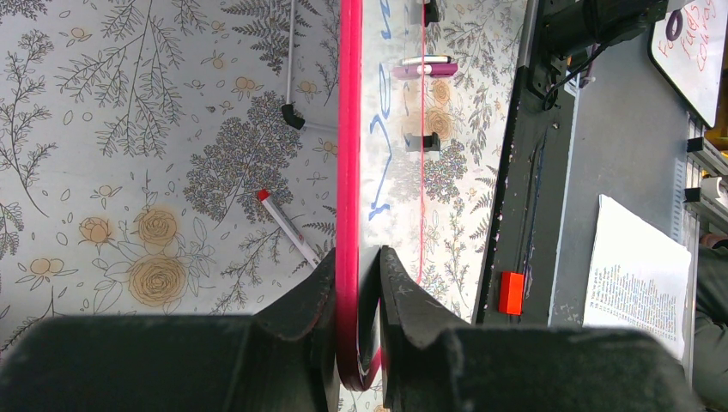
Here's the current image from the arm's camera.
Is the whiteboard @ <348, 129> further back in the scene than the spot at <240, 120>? No
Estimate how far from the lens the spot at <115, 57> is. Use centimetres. 27.9 cm
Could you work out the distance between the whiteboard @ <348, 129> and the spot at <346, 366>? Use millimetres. 63 mm
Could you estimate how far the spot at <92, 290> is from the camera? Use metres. 0.262 m
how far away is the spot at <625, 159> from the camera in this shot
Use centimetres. 63.8 cm
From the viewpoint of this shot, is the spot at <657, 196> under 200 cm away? Yes
